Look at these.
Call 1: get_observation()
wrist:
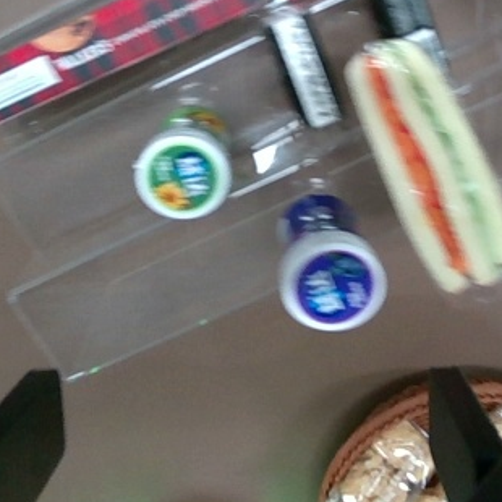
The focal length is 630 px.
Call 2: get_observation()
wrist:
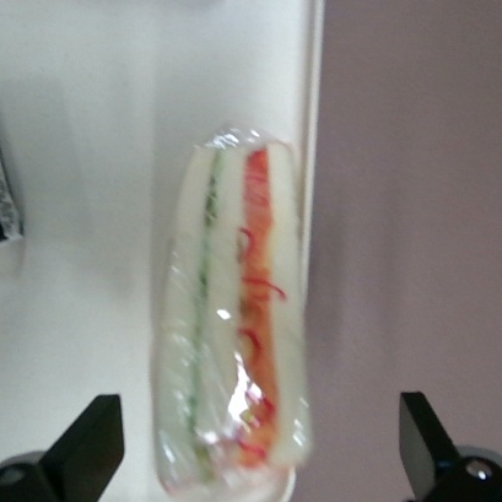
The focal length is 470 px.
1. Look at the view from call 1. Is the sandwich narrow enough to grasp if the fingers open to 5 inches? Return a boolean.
True
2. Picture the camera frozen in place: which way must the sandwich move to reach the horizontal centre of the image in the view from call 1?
left
